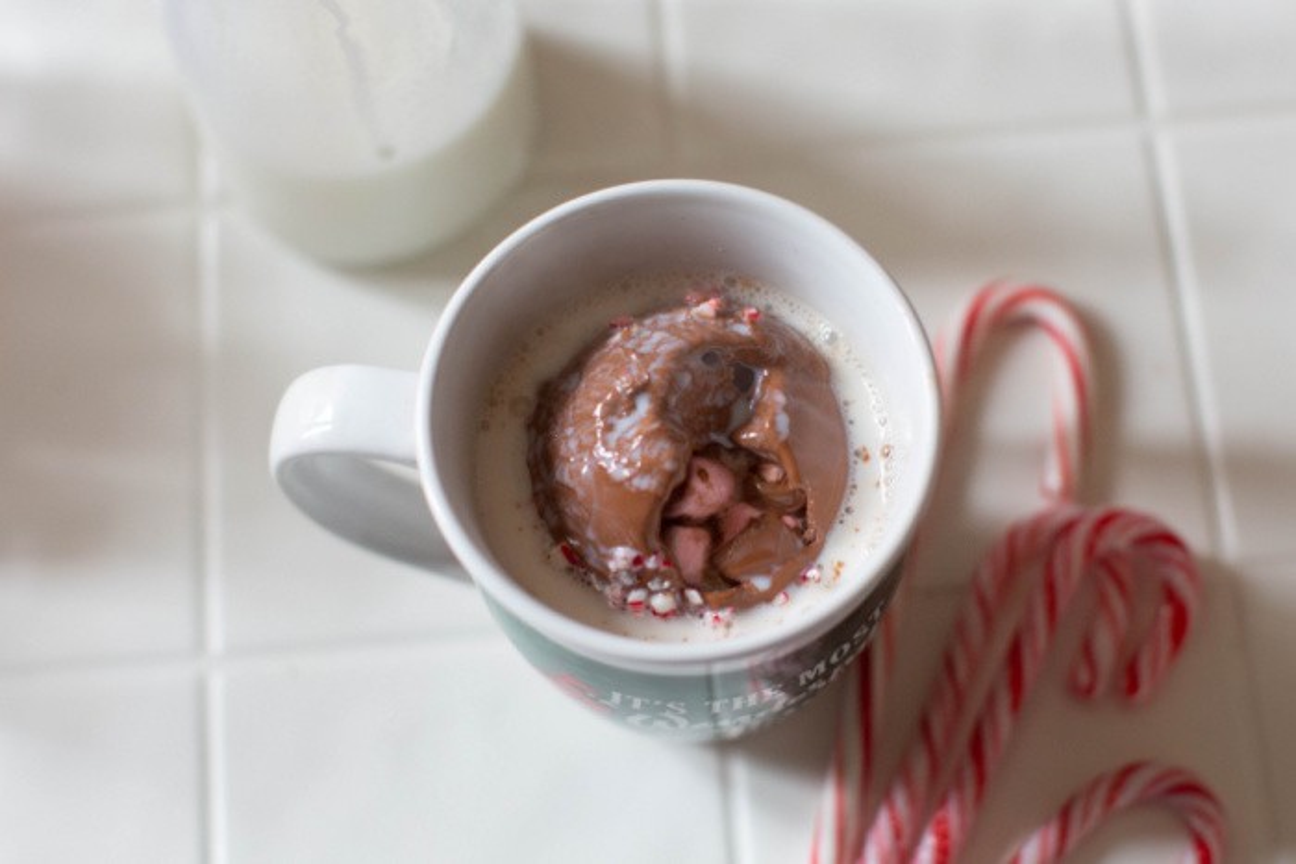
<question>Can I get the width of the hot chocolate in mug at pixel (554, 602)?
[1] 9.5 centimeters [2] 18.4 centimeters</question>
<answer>1</answer>
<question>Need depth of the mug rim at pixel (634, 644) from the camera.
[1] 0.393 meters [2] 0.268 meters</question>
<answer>1</answer>
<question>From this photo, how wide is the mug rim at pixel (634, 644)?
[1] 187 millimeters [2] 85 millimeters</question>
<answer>2</answer>
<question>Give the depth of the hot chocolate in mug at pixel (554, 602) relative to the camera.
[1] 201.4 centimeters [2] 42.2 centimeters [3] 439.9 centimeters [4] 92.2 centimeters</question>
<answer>2</answer>
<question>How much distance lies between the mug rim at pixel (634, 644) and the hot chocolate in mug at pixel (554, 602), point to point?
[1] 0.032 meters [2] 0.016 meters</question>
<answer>1</answer>
